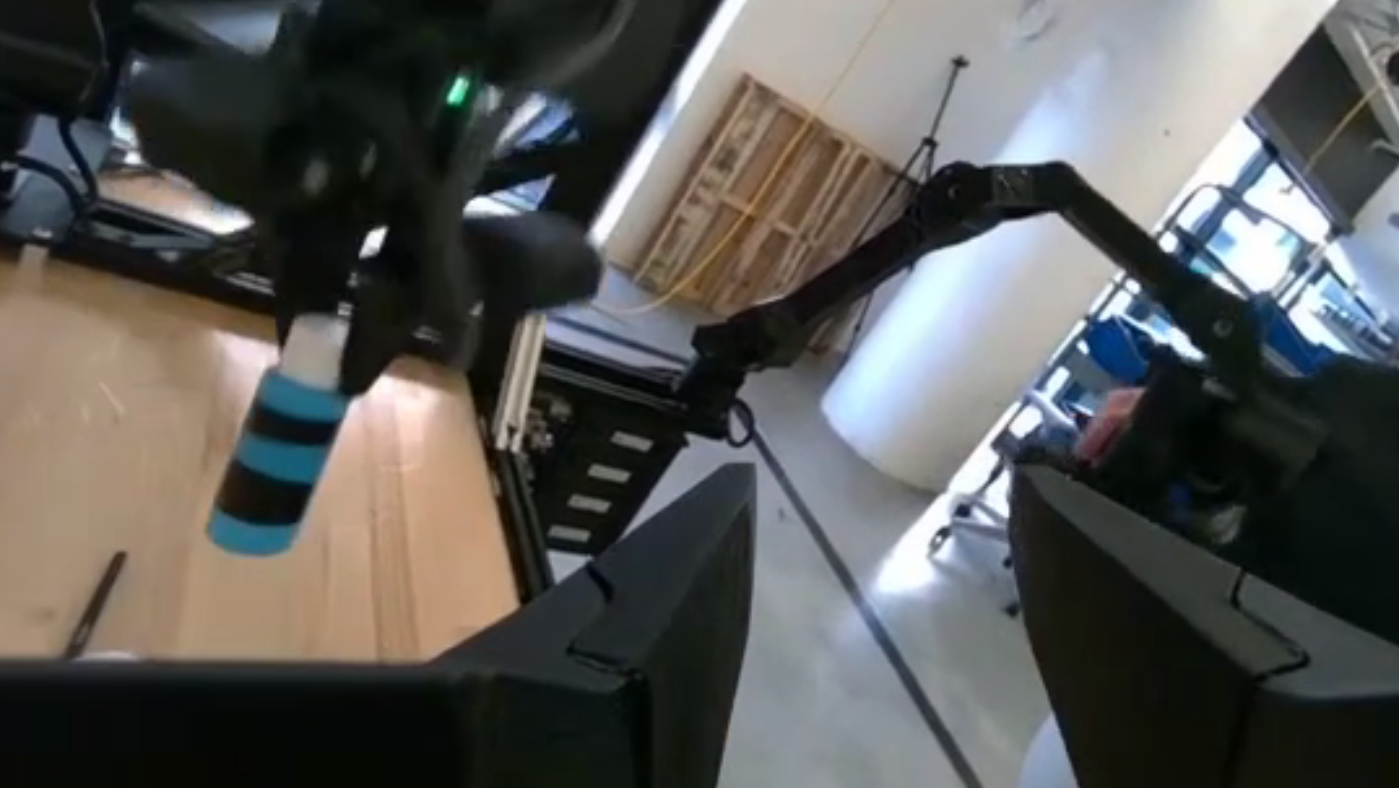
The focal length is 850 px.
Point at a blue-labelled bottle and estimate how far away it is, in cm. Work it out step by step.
Pixel: (295, 414)
Edge pixels: (244, 551), (332, 318)
Span in pixels = √((332 − 244)² + (551 − 318)²) = 249 px
True span ≈ 10.4 cm
Depth = focal length × true span / span in pixels = 850 × 10.4 / 249 = 35.5 cm
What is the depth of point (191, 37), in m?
0.871
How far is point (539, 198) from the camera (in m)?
0.747
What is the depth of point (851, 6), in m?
3.318
